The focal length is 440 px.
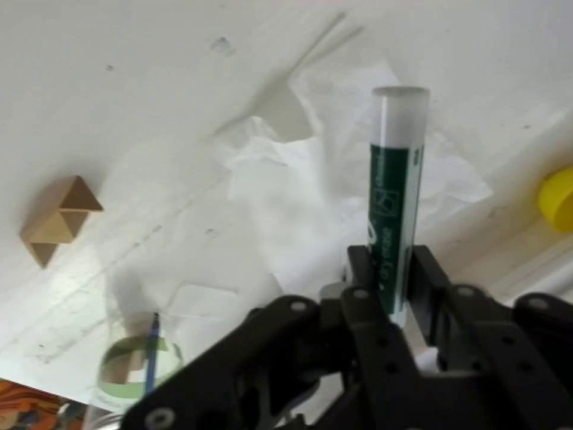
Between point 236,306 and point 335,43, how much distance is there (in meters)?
0.247

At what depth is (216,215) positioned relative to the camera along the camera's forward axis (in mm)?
337

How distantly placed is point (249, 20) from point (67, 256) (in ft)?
0.692

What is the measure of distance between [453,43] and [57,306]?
35.5 cm

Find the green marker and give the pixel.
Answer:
(397, 179)

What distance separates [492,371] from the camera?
0.288 feet

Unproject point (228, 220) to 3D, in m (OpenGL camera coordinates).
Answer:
(-0.045, -0.004, -0.342)

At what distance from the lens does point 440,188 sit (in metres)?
0.370

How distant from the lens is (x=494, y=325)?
0.335 feet

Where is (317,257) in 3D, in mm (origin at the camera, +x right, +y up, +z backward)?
(27, -37, -387)

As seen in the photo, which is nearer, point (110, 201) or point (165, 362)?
point (110, 201)

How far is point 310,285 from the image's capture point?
412 millimetres

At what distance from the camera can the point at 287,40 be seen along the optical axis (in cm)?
26.6

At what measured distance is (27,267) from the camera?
32.6 cm

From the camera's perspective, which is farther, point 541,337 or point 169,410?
point 541,337

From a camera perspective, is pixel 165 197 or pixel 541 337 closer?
pixel 541 337

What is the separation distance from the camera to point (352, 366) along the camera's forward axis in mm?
98
